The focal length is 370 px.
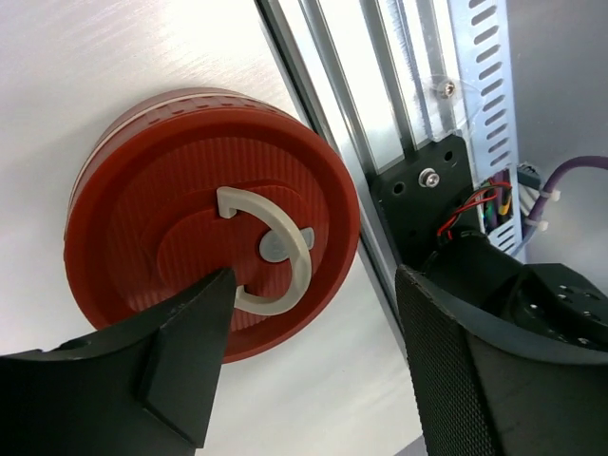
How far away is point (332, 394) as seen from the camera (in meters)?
0.322

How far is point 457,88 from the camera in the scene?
0.744 feet

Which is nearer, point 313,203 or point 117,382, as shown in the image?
point 117,382

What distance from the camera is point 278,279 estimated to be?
16.0 cm

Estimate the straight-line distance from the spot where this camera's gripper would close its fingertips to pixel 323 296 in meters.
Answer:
0.031

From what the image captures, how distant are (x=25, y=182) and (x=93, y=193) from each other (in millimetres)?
70

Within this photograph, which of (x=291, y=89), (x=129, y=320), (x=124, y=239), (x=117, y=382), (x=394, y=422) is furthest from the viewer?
(x=394, y=422)

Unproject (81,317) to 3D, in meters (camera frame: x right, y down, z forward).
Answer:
(-0.123, 0.048, 0.198)

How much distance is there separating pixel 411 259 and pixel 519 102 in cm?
13.2

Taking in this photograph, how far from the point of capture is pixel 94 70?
153 millimetres

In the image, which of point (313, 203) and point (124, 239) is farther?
point (313, 203)

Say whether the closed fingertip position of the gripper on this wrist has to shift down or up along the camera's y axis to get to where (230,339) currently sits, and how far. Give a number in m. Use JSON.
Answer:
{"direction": "down", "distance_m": 0.032}

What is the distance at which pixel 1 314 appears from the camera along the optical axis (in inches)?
7.12

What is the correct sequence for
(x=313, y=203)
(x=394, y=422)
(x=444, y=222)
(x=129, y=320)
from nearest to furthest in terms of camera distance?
(x=129, y=320)
(x=313, y=203)
(x=444, y=222)
(x=394, y=422)

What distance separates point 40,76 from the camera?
5.77 inches

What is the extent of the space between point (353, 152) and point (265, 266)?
10.1cm

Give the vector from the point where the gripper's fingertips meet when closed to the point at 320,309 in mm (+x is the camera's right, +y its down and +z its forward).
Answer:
(5, 20, 30)

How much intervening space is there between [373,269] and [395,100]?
12.0cm

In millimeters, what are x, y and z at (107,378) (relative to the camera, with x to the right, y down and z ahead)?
(-34, 25, 62)

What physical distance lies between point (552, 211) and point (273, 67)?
0.938 ft

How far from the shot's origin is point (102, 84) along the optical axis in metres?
0.156

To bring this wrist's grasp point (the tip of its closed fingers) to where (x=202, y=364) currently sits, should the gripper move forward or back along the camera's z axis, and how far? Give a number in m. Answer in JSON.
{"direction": "back", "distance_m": 0.037}

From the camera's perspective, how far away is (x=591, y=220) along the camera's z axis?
1.194 feet

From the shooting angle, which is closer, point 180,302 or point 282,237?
point 180,302

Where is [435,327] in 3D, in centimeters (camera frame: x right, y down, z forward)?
(3.4, 2.7, 10.1)

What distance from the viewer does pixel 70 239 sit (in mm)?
121

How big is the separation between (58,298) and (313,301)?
0.131m
